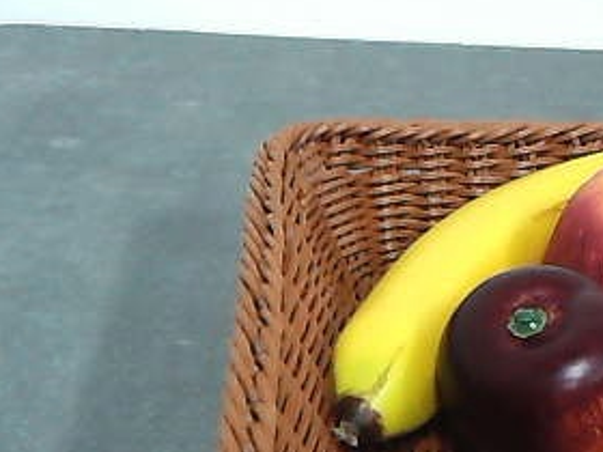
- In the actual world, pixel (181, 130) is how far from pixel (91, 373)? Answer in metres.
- It comes to 0.238 m.
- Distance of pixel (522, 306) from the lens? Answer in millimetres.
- About 265 mm.
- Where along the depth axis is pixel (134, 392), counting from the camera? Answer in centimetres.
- It's roughly 34.1 cm from the lens.
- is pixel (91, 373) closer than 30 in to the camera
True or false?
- true
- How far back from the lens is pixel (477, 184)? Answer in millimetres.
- The depth is 404 mm.
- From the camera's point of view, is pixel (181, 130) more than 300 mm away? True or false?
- true
